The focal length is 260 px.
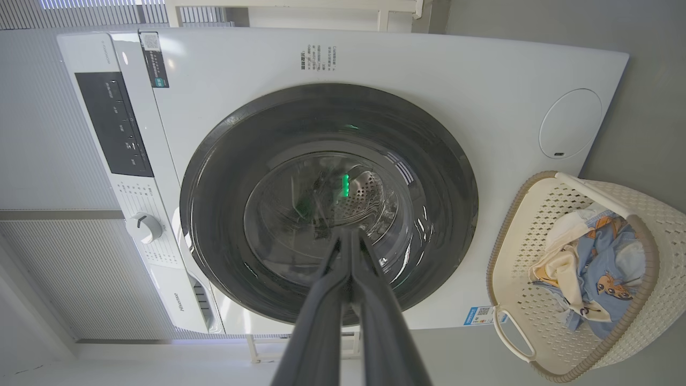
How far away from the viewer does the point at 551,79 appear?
35.1cm

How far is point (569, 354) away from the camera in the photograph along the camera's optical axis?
1.261 ft

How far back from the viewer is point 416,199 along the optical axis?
41.7cm

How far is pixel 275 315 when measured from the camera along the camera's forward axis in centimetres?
50.7

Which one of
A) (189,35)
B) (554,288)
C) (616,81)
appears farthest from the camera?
(554,288)

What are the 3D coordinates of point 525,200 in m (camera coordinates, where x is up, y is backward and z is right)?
(-0.012, -0.424, 0.297)

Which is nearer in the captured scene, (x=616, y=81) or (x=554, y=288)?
(x=616, y=81)

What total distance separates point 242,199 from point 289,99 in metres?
0.171

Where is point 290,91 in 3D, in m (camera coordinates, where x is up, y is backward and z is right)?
(0.123, -0.322, -0.063)

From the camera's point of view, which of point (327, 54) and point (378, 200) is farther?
point (378, 200)

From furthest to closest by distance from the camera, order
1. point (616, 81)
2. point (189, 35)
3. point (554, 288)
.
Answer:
1. point (554, 288)
2. point (616, 81)
3. point (189, 35)

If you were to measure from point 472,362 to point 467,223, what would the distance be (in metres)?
0.610

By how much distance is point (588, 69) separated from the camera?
1.144ft

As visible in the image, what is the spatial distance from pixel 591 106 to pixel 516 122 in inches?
4.64

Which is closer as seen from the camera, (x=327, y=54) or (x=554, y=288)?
(x=327, y=54)

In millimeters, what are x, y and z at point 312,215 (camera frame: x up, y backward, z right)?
(-42, -488, -54)

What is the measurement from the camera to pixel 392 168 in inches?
15.88

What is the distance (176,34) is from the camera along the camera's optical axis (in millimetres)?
305

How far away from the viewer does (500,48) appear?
0.330 meters

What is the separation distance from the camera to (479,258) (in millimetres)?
499

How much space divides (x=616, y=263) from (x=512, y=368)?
0.421 meters

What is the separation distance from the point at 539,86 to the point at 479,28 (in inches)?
19.16

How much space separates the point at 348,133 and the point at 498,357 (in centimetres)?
69.7
